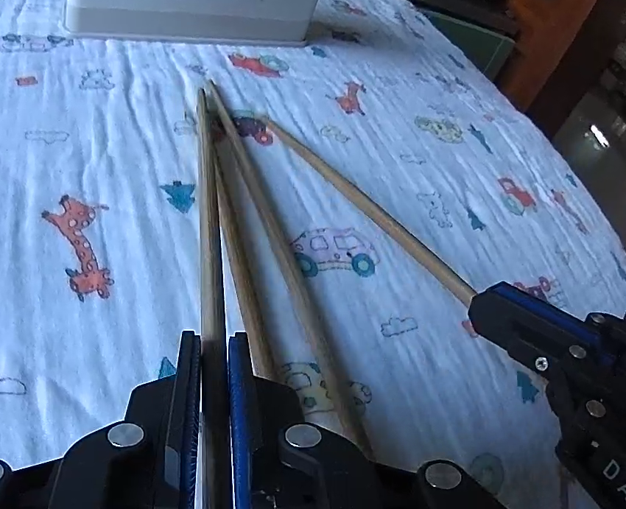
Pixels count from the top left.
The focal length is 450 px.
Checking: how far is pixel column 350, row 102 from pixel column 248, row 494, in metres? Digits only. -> 0.278
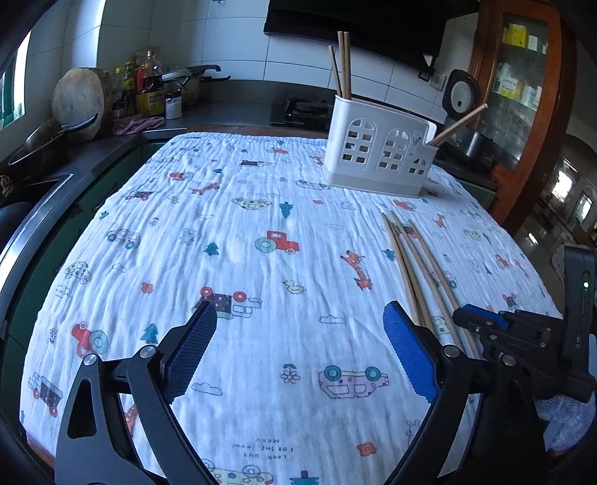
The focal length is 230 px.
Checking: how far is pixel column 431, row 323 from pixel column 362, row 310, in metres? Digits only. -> 0.074
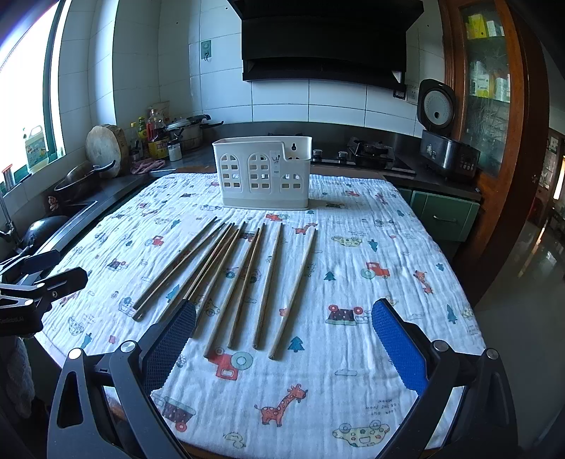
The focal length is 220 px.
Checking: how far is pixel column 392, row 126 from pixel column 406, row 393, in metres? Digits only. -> 1.323
